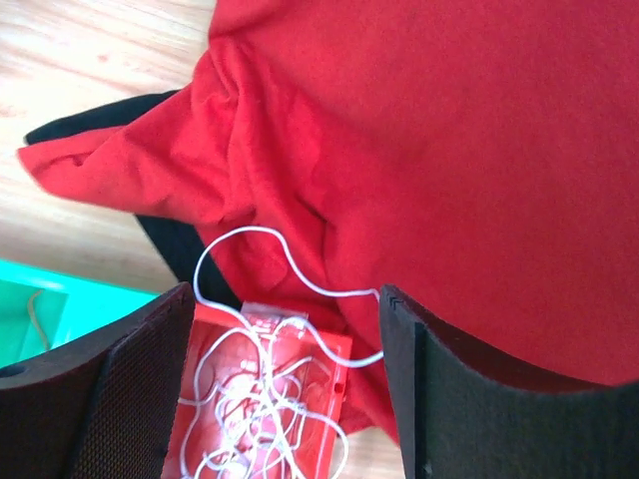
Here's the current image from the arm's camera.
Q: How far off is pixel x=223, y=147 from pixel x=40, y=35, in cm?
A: My estimate is 19.3cm.
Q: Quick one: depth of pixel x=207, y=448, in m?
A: Its depth is about 0.333m.
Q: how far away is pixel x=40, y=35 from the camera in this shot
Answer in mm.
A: About 346mm from the camera.
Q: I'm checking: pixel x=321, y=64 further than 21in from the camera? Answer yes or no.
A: no
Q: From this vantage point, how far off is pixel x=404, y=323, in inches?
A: Somewhere near 4.4in.
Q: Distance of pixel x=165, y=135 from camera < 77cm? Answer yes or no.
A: yes
